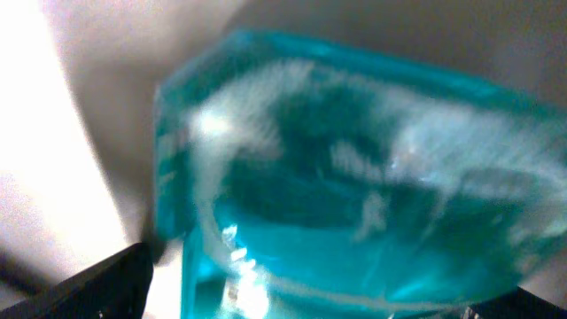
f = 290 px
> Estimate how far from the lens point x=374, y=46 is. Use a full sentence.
Point x=374, y=46 sits 2.5 in from the camera.
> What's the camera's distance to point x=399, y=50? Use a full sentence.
The camera sees point x=399, y=50 at a depth of 2.5 in.
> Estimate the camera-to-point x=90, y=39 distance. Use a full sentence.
Relative to the camera, point x=90, y=39 sits at a depth of 2.5 in.
